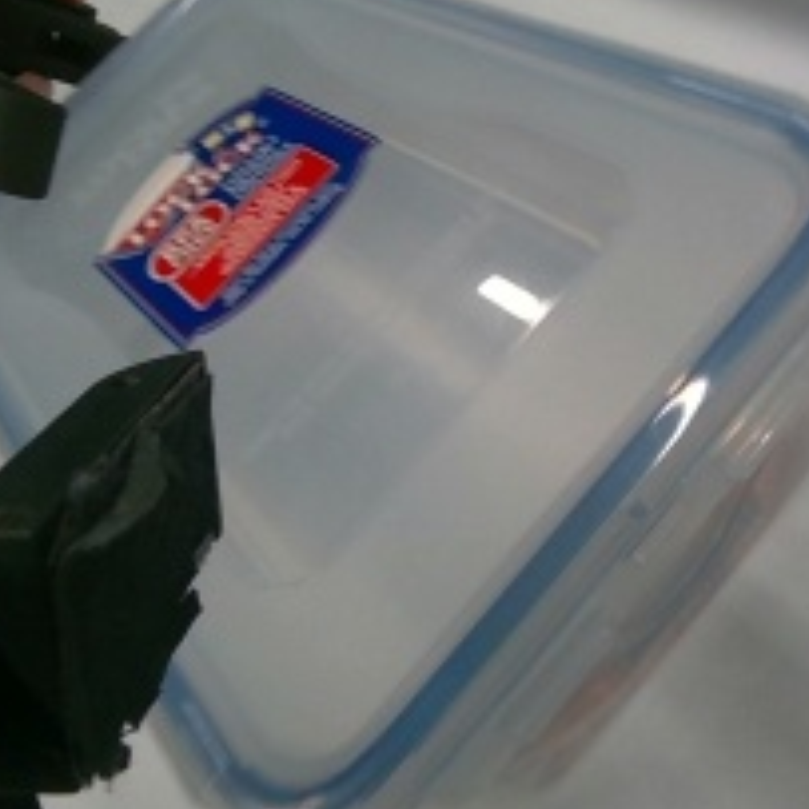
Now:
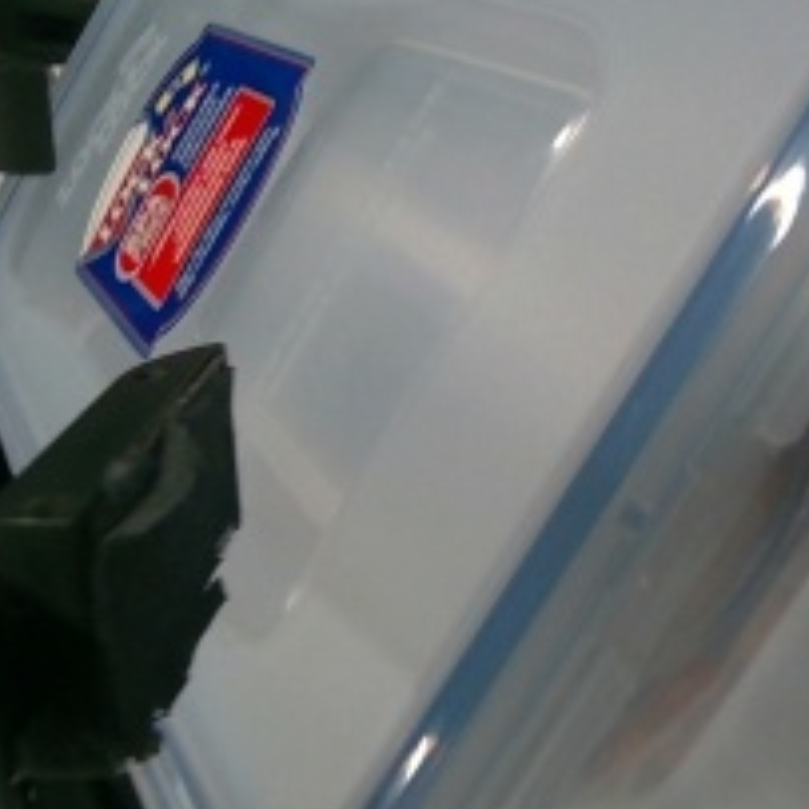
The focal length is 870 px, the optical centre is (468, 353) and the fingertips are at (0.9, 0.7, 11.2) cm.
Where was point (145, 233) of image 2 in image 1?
[187, 245]
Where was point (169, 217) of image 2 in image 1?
[216, 236]
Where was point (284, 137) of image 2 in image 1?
[347, 194]
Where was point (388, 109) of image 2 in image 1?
[441, 197]
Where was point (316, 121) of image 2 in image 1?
[375, 191]
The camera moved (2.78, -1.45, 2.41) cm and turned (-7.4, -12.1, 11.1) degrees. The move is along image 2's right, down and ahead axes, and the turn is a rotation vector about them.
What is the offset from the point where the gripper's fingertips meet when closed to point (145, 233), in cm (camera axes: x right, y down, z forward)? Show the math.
Same point in image 1: (187, 245)
Lens distortion: small
Corrected for the turn = (187, 245) rotated by (7.4, 12.1, -11.1) degrees = (350, 174)
Disparity in x = 350 - 145 = 205 px
Pixels from centre = 350 - 468 = -118 px
Depth = (focal length × move right - pixels from centre × move ahead) / disparity = (870 × 2.78 - (-118) × 2.41) / 205 = (2418.6 - (-284.38)) / 205 = 2702.98 / 205 = 13.2 cm
Right of the camera = (x - centre x) × depth / focal length = (145 - 468) × 13.2 / 870 = -4.9 cm
Down from the camera = (y - centre y) × depth / focal length = (233 - 353) × 13.2 / 870 = -1.8 cm
From the fingertips = (right, down, depth) - fingertips = (-4.9, -1.8, 13.2) - (0.9, 0.7, 11.2) = (-5.8, -2.5, 2.0) cm
Would closing now pinch that exact spot? no
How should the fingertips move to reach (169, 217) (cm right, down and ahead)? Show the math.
Same point in image 1: (216, 236)
Lens distortion: small
Corrected for the turn = (216, 236) rotated by (7.4, 12.1, -11.1) degrees = (374, 159)
Disparity in x = 374 - 169 = 205 px
Pixels from centre = 374 - 468 = -94 px
Depth = (focal length × move right - pixels from centre × move ahead) / disparity = (870 × 2.78 - (-94) × 2.41) / 205 = (2418.6 - (-226.54)) / 205 = 2645.14 / 205 = 12.9 cm
Right of the camera = (x - centre x) × depth / focal length = (169 - 468) × 12.9 / 870 = -4.4 cm
Down from the camera = (y - centre y) × depth / focal length = (217 - 353) × 12.9 / 870 = -2.0 cm
From the fingertips = (right, down, depth) - fingertips = (-4.4, -2.0, 12.9) - (0.9, 0.7, 11.2) = (-5.3, -2.7, 1.7) cm
Would closing now pinch that exact spot? no
